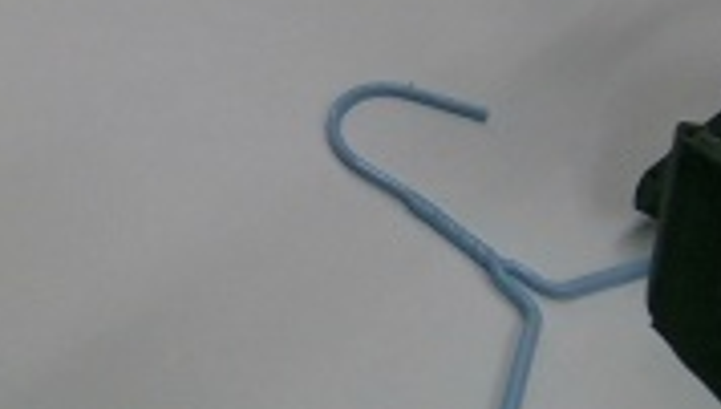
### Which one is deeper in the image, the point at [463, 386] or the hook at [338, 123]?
The hook at [338, 123] lies farther out.

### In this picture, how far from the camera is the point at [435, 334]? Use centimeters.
It's roughly 27.3 cm from the lens.

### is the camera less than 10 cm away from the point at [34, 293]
Nope.

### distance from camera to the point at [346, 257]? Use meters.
The point at [346, 257] sits about 0.284 m away.

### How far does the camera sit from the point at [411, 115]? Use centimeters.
That's 33.0 cm.

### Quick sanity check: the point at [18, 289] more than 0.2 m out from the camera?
Yep.

